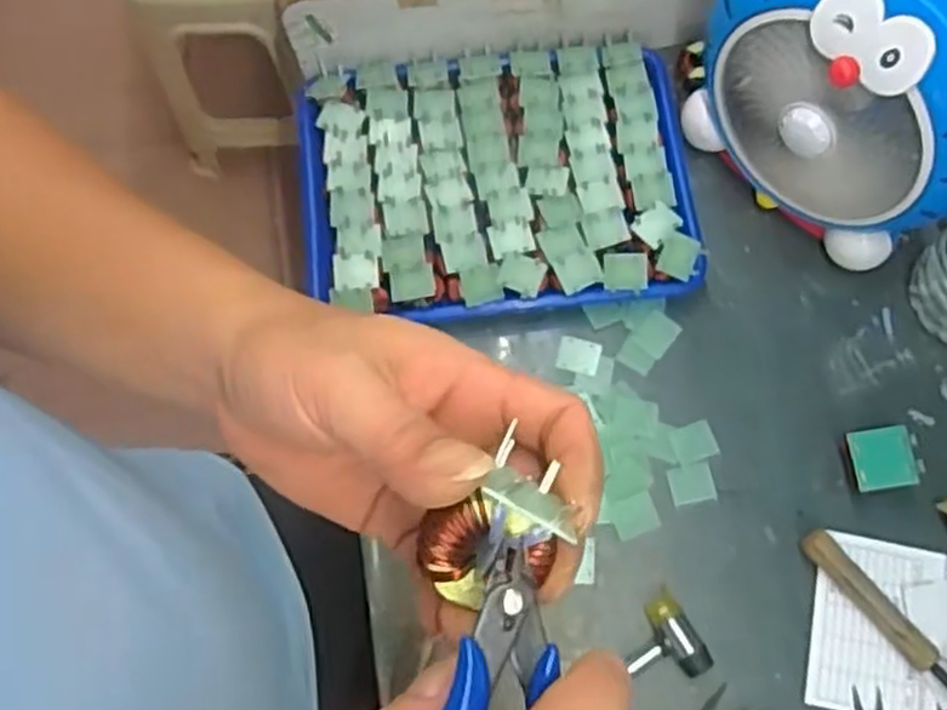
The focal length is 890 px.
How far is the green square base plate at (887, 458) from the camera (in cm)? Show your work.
Edge pixels: (851, 465), (914, 454)
Actual size ≈ 4.9 cm
Size in pixels = √((914 − 851)² + (465 − 454)²) = 64 px
Distance from the camera = focal length × actual size ÷ size in pixels = 890 × 4.9 ÷ 64 = 68.1 cm
